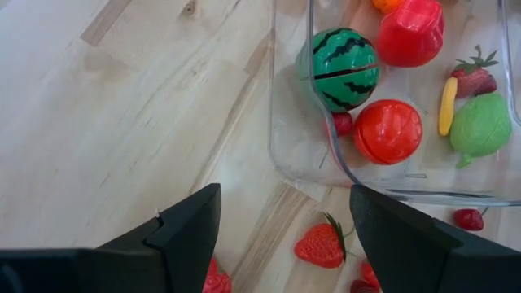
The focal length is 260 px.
Taking min over x of the image's centre point and the striped melon, which would be picked, the object or the centre?
the centre

Would pulling the striped melon to the right bring it closer to the centre of the photo?
no

